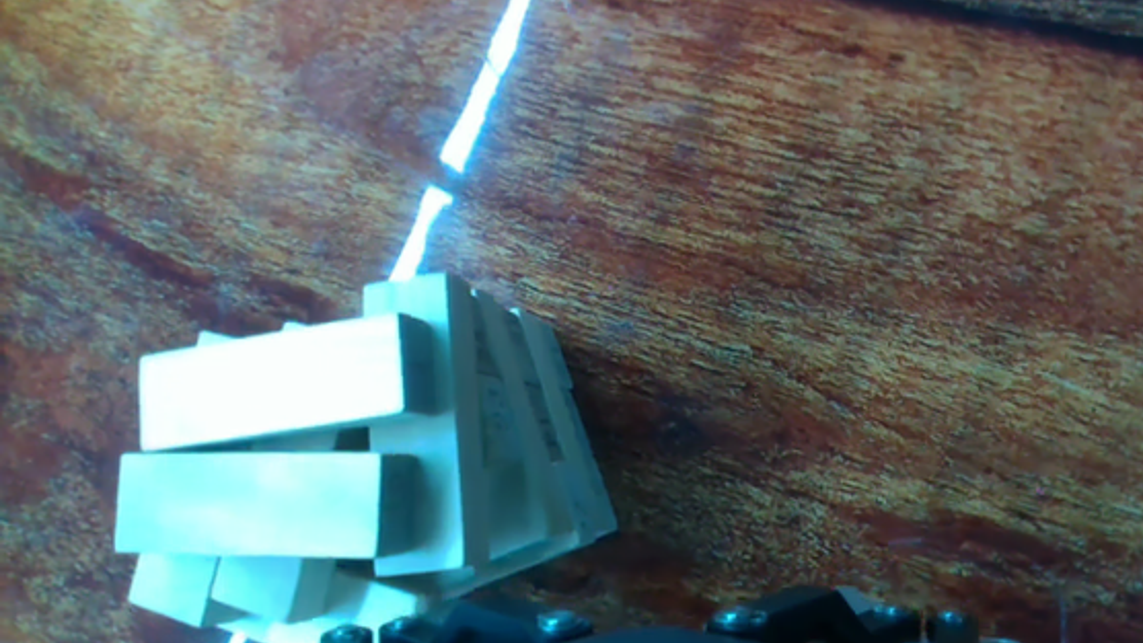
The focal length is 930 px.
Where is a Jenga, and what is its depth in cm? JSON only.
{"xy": [352, 471], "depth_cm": 22.2}
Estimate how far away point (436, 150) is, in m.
0.349
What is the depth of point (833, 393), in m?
0.295
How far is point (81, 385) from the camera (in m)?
0.378
